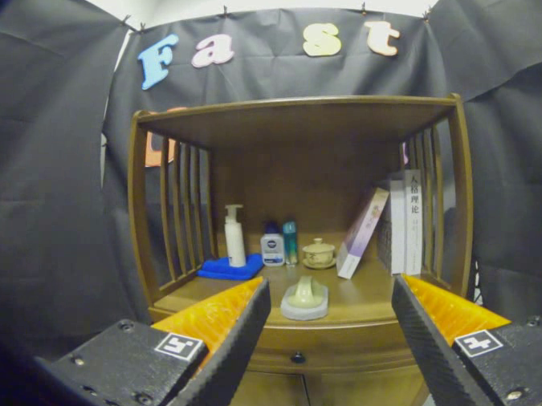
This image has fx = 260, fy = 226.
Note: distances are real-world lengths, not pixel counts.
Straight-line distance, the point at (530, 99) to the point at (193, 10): 186 cm.
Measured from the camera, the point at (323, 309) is 38 cm away.
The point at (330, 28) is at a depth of 102 cm.
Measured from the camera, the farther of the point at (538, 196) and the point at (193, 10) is the point at (193, 10).
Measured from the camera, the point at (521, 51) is 38 cm away.
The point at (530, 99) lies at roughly 44 cm from the camera.
